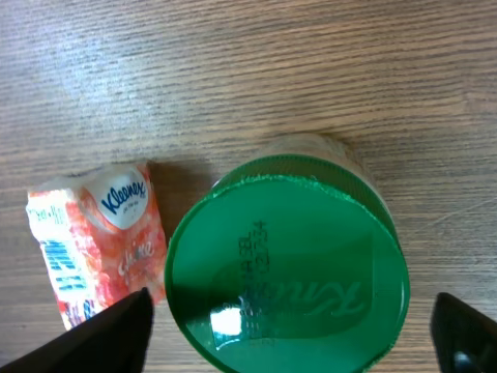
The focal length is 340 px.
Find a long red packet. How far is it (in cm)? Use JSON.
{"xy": [91, 208], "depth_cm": 12.8}
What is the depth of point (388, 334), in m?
0.090
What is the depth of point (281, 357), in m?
0.094
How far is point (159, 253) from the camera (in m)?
0.174
